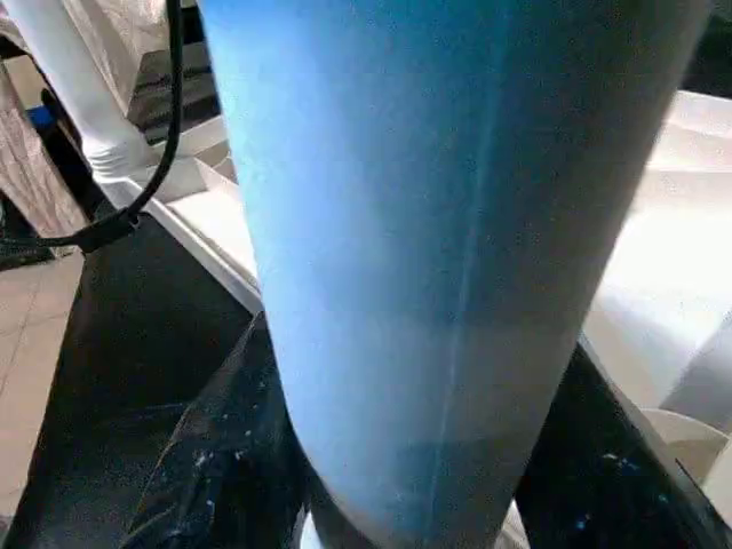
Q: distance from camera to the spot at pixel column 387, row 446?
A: Around 6.2 centimetres.
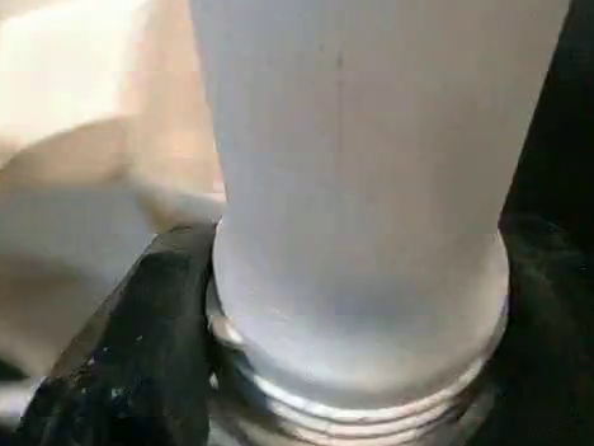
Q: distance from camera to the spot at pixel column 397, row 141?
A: Around 5.0 centimetres.
